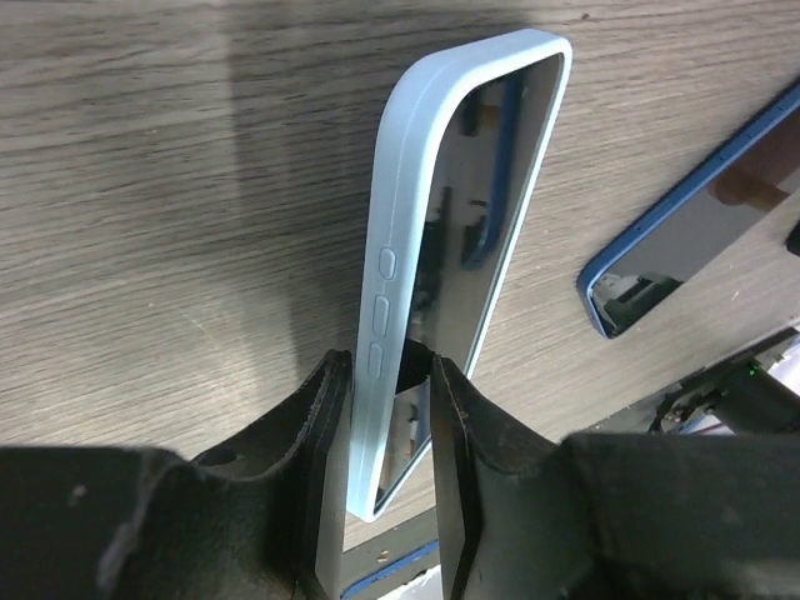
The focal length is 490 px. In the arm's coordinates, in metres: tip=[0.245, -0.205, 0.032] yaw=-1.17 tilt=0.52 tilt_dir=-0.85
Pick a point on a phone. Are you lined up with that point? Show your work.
Phone: at (751, 174)
Spot straight below the gripper: (390, 362)
Gap right in the picture ≈ 0.191 m
Gap up in the picture ≈ 0.013 m
Picture right, in the arm's axes = (cos(yaw), sin(yaw)) = (cos(-1.17), sin(-1.17)) = (0.390, -0.921)
Picture up, in the arm's axes = (-sin(yaw), cos(yaw)) = (0.921, 0.390)
Move = gap right × picture right + gap up × picture up = 0.191 × (0.390, -0.921) + 0.013 × (0.921, 0.390) = (0.086, -0.171) m
Goal = tip + move = (0.245, -0.205) + (0.086, -0.171) = (0.331, -0.376) m
Length of the move = √(0.086² + (-0.171)²) = 0.191 m
Lined up (within 0.02 m)? 0.191 ≥ 0.02, so no
